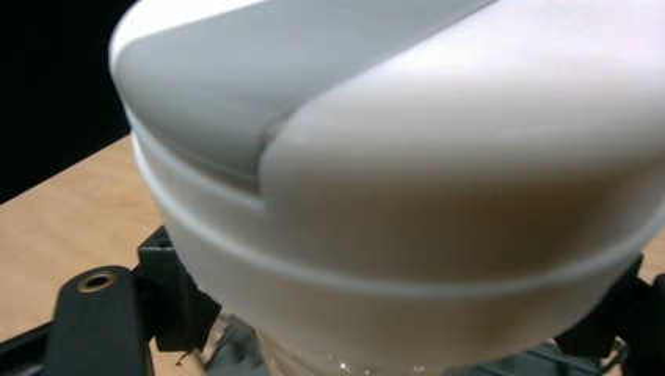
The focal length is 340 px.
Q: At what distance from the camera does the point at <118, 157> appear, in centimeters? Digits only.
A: 48.1
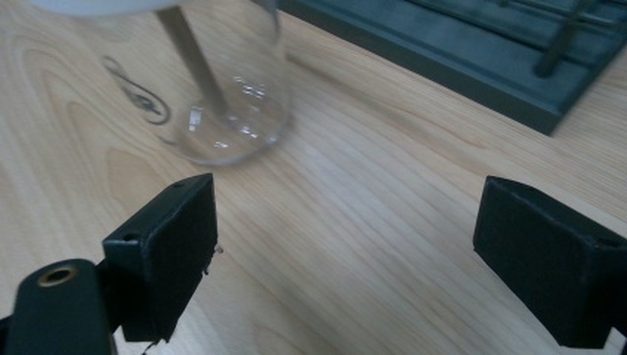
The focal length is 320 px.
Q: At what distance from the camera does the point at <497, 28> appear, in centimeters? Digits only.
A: 17.2
